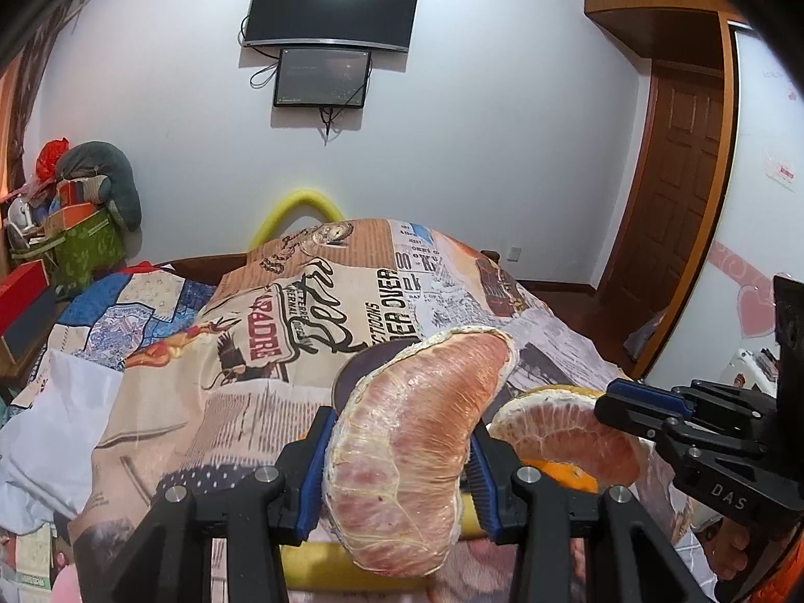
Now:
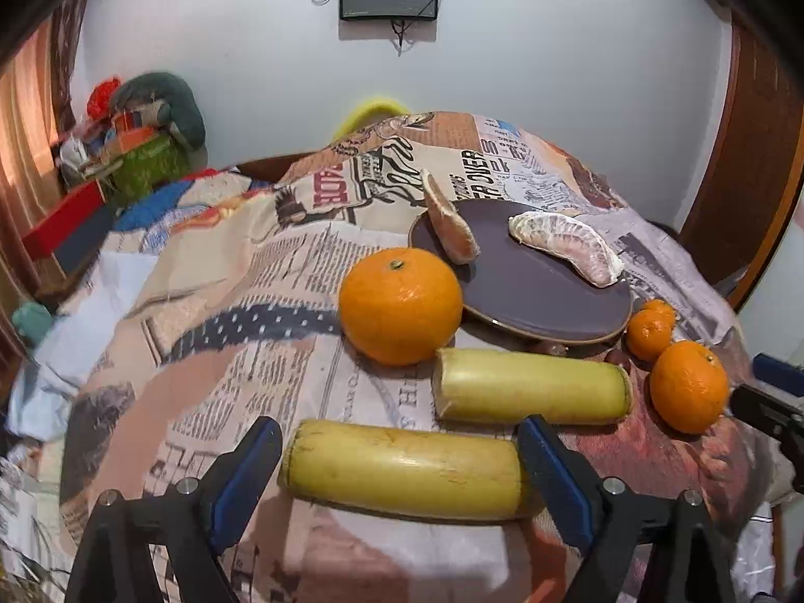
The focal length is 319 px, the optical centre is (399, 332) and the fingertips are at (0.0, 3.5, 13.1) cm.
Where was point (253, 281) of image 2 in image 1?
[214, 438]
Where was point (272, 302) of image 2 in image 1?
[235, 463]
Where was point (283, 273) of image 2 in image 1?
[239, 434]
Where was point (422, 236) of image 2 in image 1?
[344, 385]
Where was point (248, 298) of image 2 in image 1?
[215, 457]
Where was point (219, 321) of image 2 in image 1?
[196, 475]
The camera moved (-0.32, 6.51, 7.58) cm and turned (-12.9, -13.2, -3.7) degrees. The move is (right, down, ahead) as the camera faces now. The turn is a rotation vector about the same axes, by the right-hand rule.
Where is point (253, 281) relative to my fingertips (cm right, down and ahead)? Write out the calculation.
In image 1: (214, 438)
Lens distortion: too large to triangulate
Estimated depth: about 21.3 cm
Right of the camera: about -10.7 cm
Down from the camera: about -3.8 cm
Offset = (right, down, depth) - fingertips = (-10.7, -3.8, 21.3) - (0.0, 3.5, 13.1) = (-10.7, -7.3, 8.2) cm
Would the fingertips close on that exact spot? no
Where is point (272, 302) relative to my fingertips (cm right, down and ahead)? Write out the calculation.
In image 1: (235, 463)
Lens distortion: too large to triangulate
Estimated depth: about 19.5 cm
Right of the camera: about -8.3 cm
Down from the camera: about -2.0 cm
Offset = (right, down, depth) - fingertips = (-8.3, -2.0, 19.5) - (0.0, 3.5, 13.1) = (-8.3, -5.5, 6.4) cm
Would the fingertips close on that exact spot? no
